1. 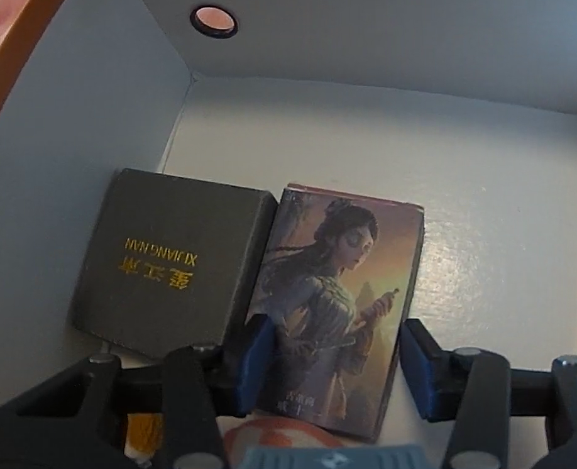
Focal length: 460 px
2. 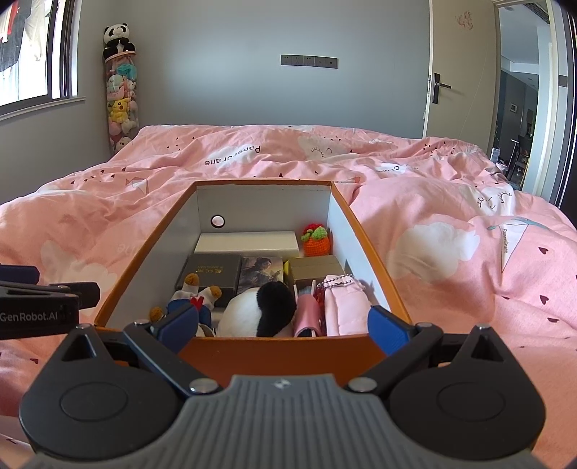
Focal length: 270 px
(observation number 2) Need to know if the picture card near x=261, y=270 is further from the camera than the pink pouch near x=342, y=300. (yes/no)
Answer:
yes
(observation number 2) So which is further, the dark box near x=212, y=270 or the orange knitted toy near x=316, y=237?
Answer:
The orange knitted toy, I'd say.
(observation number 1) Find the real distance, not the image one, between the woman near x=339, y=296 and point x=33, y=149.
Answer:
Somewhere around 0.126 m.
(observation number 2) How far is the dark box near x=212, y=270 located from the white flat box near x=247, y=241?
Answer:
Roughly 0.089 m.
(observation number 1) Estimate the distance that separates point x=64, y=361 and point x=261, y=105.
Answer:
It's about 0.153 m.
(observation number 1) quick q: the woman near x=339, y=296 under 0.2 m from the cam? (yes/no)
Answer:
yes
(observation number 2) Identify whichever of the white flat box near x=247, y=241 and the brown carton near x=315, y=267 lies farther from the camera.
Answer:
The white flat box lies farther out.
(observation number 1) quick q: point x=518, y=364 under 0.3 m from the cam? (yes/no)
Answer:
yes
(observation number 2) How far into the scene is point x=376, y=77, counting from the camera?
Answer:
I'd say 1.721 m.
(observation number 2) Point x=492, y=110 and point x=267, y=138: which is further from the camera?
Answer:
Point x=492, y=110 is the more distant one.
